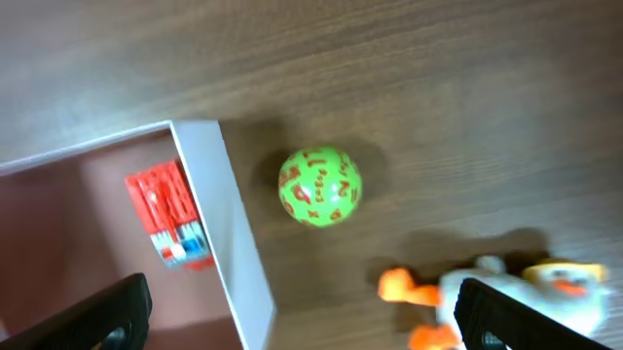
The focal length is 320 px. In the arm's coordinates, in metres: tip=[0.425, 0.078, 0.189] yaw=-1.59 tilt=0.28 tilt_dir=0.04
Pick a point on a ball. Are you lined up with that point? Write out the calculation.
Ball: at (318, 174)
Where the gripper would land: (312, 195)
Gap right in the picture ≈ 0.005 m
Gap up in the picture ≈ 0.015 m
Picture right, in the arm's axes = (cos(yaw), sin(yaw)) = (cos(-1.59), sin(-1.59)) = (-0.019, -1.000)
Picture up, in the arm's axes = (-sin(yaw), cos(yaw)) = (1.000, -0.019)
Move = gap right * picture right + gap up * picture up = 0.005 * (-0.019, -1.000) + 0.015 * (1.000, -0.019) = (0.015, -0.005) m
New position = tip + move = (0.425, 0.078) + (0.015, -0.005) = (0.440, 0.073) m
Length of the move = sqrt(0.015^2 + (-0.005)^2) = 0.016 m
Lined up (within 0.02 m)? 0.016 < 0.02, so yes
